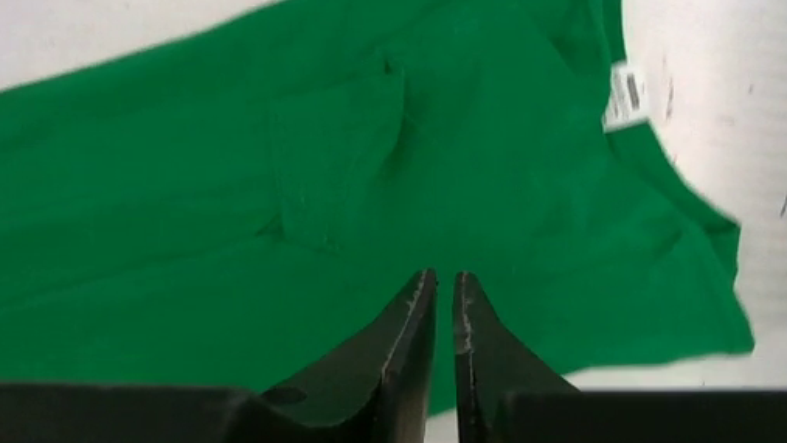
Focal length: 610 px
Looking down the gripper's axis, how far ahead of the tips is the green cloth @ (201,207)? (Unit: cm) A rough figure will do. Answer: approx. 11 cm
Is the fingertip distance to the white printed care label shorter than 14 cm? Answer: nope
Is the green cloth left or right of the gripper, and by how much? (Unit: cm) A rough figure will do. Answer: 13 cm to the left
